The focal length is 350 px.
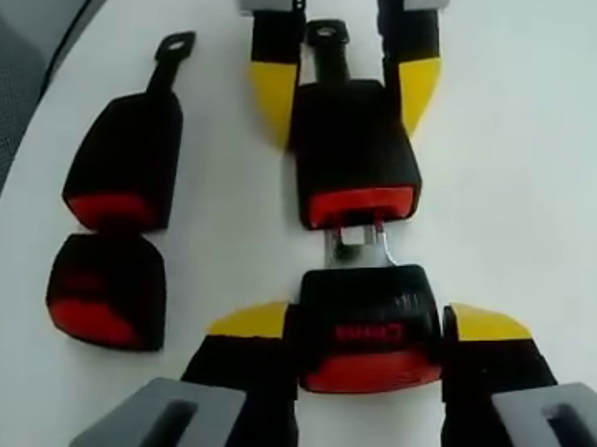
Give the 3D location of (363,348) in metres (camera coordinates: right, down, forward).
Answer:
(0.020, 0.042, 0.111)

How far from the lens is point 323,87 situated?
6.54 inches

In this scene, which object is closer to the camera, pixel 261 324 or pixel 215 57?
pixel 261 324

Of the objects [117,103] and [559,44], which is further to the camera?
[559,44]

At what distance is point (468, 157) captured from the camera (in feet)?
0.574

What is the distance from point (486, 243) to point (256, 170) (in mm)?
120

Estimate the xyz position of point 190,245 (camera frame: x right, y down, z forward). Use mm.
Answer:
(-51, 11, 162)

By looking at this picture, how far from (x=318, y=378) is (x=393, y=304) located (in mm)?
36

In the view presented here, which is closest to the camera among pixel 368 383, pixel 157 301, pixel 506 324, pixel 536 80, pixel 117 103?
pixel 506 324

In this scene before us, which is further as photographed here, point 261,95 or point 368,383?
point 261,95

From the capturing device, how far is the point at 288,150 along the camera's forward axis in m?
0.182

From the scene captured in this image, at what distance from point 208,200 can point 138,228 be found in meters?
0.038

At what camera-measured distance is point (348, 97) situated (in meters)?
0.158

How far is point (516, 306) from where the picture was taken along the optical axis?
0.137 metres

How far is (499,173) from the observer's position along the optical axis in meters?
0.169

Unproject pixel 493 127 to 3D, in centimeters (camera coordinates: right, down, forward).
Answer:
(11.5, -5.5, 18.2)

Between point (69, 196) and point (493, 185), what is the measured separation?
0.210 m

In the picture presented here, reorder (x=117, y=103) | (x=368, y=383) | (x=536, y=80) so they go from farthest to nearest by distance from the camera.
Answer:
(x=536, y=80), (x=117, y=103), (x=368, y=383)

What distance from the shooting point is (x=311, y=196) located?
14.1 centimetres

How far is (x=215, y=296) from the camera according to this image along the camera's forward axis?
15.1 centimetres

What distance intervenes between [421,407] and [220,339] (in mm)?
87

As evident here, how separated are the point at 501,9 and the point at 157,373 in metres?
0.357

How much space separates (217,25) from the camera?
0.235m
